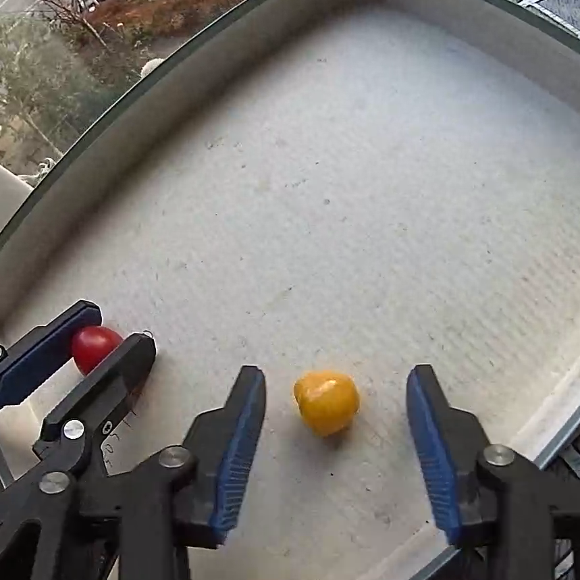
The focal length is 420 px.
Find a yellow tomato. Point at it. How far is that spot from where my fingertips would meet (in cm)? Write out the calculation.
Where the fingertips would meet: at (336, 388), depth ≈ 12.9 cm
Yellow tomato: at (326, 402), depth ≈ 12.2 cm
Forward = object depth − fingertip depth = 12.2 − 12.9 = -0.7 cm
Right of the fingertips ≈ -0.3 cm
Down from the fingertips ≈ 0.2 cm
Total distance = √(forward² + right² + down²) = √((-0.7)² + (-0.3)² + 0.2²) = 0.8 cm
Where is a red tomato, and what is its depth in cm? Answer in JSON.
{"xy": [95, 346], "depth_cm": 13.2}
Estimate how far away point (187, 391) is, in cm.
14.3
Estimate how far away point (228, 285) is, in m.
0.154
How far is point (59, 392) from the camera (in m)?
0.154
